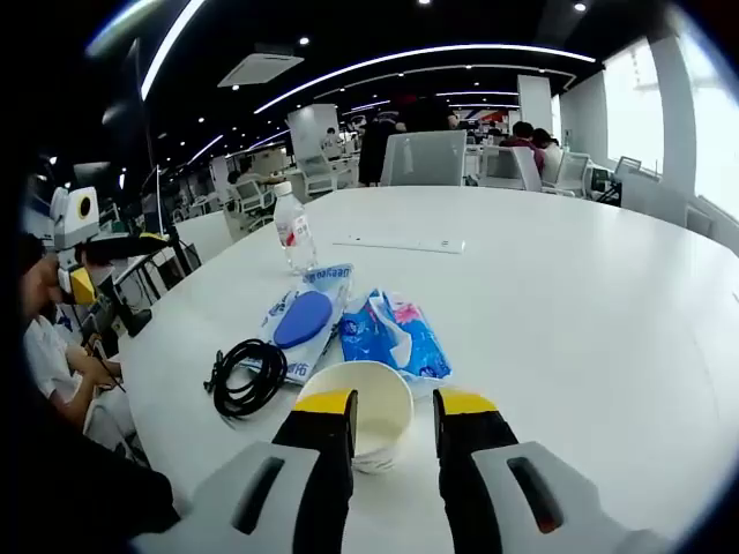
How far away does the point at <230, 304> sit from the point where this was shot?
About 15.9 inches from the camera.
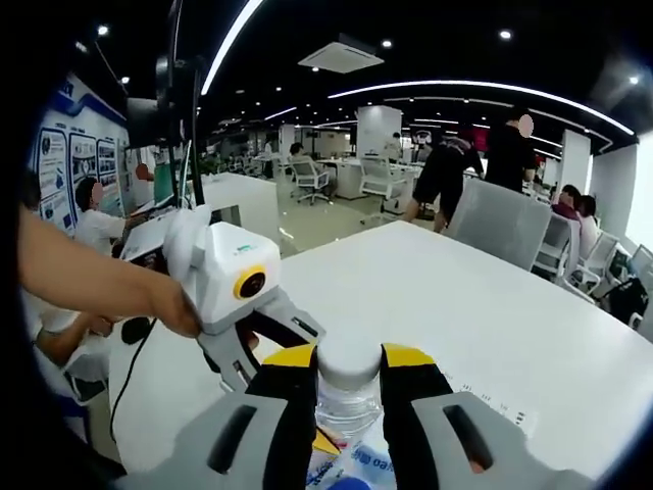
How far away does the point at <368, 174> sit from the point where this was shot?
About 115.4 inches from the camera.
